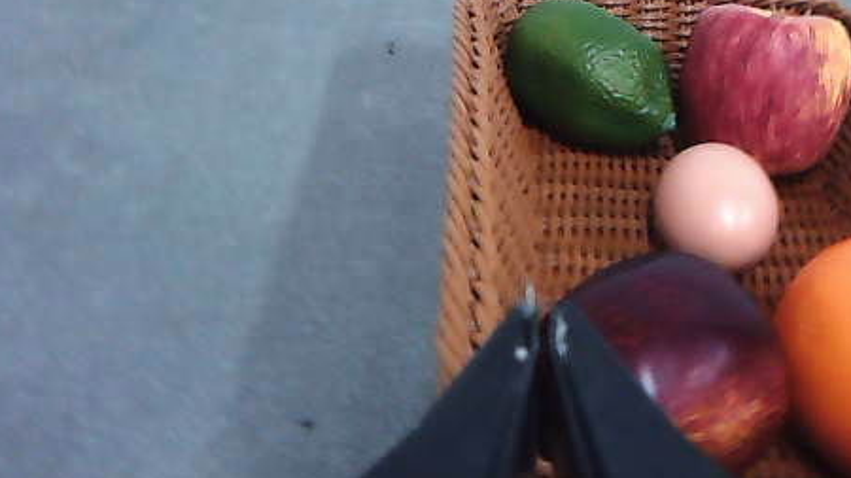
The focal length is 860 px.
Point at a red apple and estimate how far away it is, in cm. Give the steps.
Location: (764, 85)
Edge pixels: (680, 79), (849, 101)
Size in the image = sqrt((849 - 680)^2 + (101 - 79)^2) = 170 px
Actual size: about 6.8 cm
Distance from the camera = focal length * actual size / size in the image = 860 * 6.8 / 170 = 34.4 cm
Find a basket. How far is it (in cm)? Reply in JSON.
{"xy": [541, 210], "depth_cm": 33.9}
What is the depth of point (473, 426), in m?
0.090
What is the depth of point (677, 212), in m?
0.300
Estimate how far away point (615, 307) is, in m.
0.212
